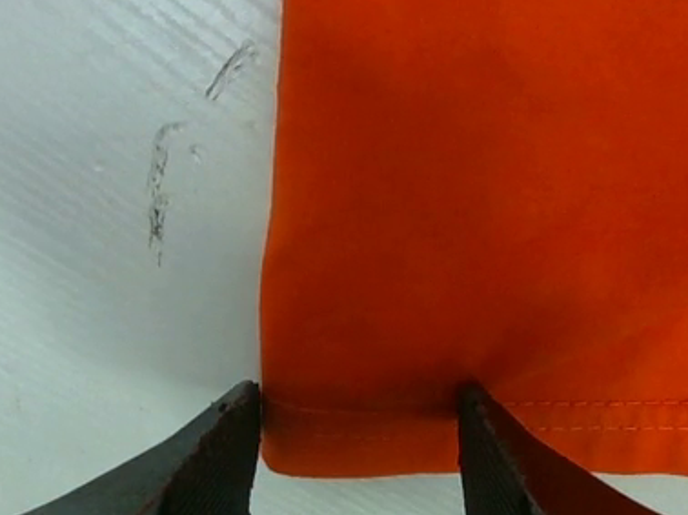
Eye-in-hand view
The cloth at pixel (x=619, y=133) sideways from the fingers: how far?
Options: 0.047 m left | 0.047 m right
0.047 m right
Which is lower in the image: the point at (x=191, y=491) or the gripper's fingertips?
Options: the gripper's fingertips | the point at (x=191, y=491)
the point at (x=191, y=491)
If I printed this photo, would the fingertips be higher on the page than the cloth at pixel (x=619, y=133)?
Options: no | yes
no
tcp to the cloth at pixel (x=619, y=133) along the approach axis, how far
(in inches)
0.8 in
